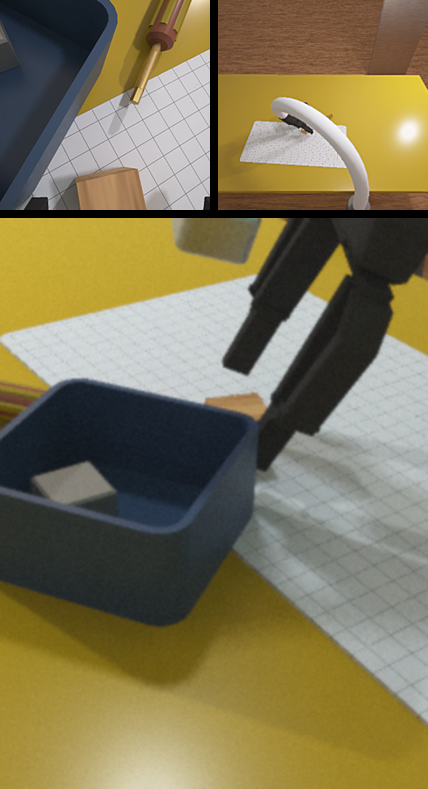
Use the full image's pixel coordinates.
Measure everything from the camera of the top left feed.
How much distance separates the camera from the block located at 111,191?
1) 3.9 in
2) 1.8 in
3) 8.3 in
1) 3.9 in
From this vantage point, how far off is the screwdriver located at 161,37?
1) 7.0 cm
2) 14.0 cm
2) 14.0 cm
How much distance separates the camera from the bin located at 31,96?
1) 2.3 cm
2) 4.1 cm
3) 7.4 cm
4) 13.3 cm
4) 13.3 cm
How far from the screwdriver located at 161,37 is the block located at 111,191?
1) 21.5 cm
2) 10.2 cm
2) 10.2 cm
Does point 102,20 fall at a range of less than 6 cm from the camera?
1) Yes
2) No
2) No
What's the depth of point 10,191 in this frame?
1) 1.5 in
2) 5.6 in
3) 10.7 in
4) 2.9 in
4) 2.9 in
